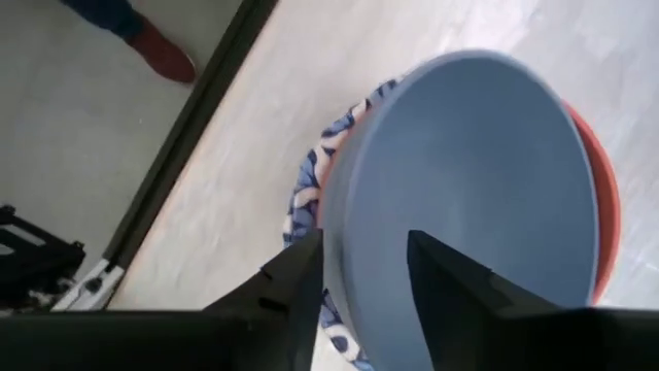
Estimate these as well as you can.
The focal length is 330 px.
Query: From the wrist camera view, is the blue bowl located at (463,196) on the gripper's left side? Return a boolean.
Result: False
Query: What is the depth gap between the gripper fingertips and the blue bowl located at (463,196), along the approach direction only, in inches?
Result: Approximately 3.2 in.
